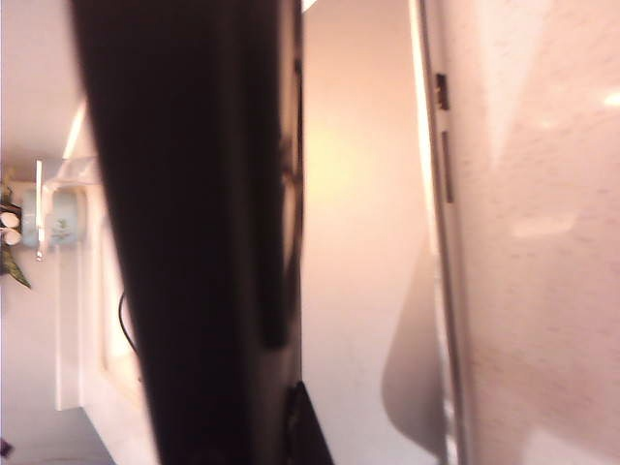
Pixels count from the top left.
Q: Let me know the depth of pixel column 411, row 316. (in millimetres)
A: 158mm
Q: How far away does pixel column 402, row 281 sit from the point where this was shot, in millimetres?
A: 162mm
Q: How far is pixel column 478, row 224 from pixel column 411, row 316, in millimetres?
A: 40mm
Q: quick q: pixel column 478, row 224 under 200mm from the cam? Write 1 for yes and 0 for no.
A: 1
